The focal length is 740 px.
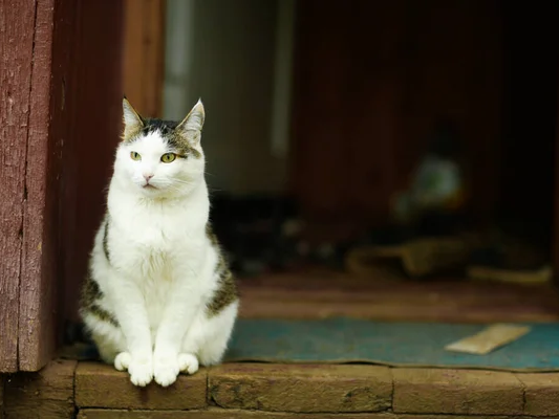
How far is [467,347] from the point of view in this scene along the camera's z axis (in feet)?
9.79

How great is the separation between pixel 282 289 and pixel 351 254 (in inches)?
34.5

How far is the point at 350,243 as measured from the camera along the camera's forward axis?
549cm

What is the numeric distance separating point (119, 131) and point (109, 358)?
48.8 inches

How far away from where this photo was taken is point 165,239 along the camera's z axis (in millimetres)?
2427

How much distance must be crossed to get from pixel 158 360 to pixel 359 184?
15.3ft

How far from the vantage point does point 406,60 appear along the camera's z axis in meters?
6.91

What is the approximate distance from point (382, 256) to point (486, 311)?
123cm

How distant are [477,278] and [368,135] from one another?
98.8 inches

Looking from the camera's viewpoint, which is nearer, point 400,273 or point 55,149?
point 55,149

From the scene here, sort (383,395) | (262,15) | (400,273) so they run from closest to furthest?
1. (383,395)
2. (400,273)
3. (262,15)

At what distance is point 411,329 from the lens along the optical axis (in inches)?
131

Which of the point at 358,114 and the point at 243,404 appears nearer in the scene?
the point at 243,404

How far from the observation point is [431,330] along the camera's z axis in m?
3.31

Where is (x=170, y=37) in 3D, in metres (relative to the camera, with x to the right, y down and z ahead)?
(-0.67, -1.06, 4.57)

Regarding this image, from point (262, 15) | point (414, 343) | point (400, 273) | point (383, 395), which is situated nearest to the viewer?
point (383, 395)

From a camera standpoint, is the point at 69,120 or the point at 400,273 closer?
the point at 69,120

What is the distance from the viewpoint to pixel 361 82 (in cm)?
689

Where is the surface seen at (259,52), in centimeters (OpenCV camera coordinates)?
(-17, -134, 635)

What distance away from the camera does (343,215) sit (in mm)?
6944

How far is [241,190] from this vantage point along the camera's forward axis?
6073 millimetres

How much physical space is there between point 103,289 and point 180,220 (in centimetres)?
39

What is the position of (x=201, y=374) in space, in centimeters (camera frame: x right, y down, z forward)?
(-27, 57, 258)
